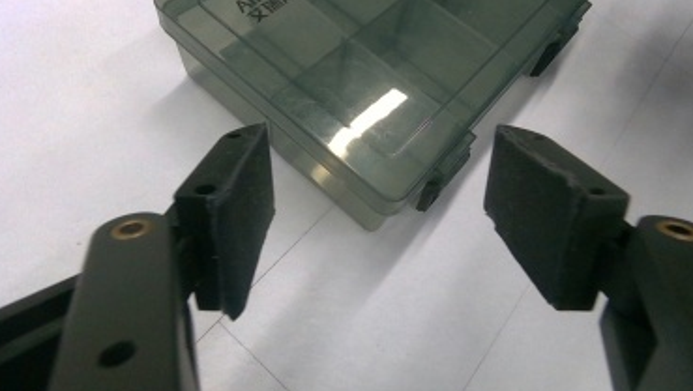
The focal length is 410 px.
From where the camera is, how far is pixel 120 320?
0.184 feet

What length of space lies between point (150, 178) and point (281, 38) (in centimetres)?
8.5

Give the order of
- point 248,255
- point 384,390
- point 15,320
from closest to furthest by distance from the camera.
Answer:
point 15,320, point 248,255, point 384,390

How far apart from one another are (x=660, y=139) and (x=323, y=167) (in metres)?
0.208

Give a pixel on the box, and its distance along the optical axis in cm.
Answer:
(369,70), 17.2 cm

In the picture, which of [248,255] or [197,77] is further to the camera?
[197,77]

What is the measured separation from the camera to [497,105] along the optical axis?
0.229 metres

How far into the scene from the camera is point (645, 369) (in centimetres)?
6.2

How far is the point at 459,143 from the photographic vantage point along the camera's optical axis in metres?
0.164

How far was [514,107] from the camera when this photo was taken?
0.229 m

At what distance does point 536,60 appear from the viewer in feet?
0.728

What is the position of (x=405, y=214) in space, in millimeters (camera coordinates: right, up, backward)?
(28, -9, -193)

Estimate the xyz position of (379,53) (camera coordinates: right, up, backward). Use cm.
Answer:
(1.8, 7.8, -22.2)

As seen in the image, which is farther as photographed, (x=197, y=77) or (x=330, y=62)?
(x=197, y=77)

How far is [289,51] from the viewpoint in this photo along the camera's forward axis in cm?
16.9

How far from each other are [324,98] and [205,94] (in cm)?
7.8

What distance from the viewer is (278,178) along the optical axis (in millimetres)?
192
